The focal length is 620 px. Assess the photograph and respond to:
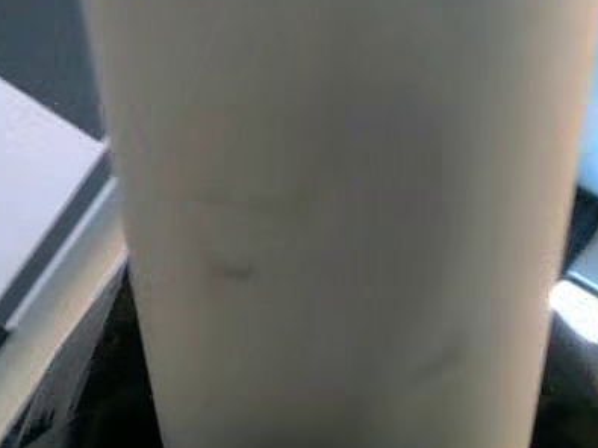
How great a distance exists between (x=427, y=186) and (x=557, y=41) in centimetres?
1.6

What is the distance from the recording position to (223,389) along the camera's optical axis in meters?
0.057

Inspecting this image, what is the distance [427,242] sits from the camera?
0.181 feet

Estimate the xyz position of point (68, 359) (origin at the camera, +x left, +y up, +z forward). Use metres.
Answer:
(0.025, -0.015, 0.067)

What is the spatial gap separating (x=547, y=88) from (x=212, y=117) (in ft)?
0.095

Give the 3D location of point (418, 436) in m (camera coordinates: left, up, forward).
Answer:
(-0.011, -0.020, 0.059)

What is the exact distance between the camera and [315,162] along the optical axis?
5.1cm

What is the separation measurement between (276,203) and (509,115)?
0.84 inches

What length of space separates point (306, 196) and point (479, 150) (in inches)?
0.60

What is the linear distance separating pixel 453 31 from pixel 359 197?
0.051 ft

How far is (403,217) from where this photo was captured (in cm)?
5.4

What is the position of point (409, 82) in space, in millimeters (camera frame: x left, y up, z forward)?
(-9, 11, 49)

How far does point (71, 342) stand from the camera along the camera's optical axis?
0.233ft

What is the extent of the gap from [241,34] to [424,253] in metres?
0.025

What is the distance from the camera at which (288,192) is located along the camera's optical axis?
0.173 feet

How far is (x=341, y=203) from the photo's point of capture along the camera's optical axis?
0.173ft

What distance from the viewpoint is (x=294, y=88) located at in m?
0.049

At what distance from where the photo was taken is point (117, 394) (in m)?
0.060
